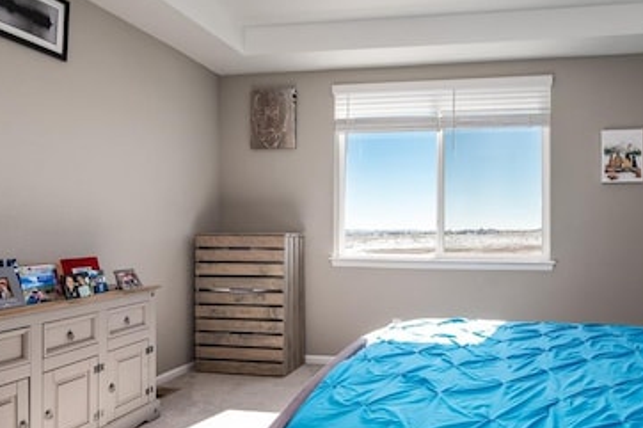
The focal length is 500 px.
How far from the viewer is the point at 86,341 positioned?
281 centimetres

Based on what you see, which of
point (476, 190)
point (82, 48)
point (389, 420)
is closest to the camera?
point (389, 420)

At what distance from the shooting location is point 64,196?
3.24 metres

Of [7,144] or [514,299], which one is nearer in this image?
[7,144]

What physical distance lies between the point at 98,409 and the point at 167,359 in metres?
1.23

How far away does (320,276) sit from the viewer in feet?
14.5

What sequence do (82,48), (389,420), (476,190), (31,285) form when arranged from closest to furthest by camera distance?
(389,420) < (31,285) < (82,48) < (476,190)

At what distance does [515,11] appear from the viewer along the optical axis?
136 inches

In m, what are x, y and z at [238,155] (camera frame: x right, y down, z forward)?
(-0.70, -0.53, 4.74)

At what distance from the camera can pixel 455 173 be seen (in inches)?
162

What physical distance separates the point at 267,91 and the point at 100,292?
2.29 metres

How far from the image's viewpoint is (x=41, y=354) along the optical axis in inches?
100

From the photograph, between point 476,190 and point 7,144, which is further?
point 476,190

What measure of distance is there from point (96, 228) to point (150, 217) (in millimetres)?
490

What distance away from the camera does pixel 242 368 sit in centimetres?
415

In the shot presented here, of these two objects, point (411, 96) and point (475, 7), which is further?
point (411, 96)

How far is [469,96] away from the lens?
4056 millimetres

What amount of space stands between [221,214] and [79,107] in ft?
5.51

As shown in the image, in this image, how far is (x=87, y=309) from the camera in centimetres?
283

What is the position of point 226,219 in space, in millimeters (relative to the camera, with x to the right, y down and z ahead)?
(-817, 55, 4776)

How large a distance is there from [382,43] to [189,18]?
1337 millimetres

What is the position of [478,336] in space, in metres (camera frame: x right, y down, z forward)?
(0.80, 0.62, 2.39)

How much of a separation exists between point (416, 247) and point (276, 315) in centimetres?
130
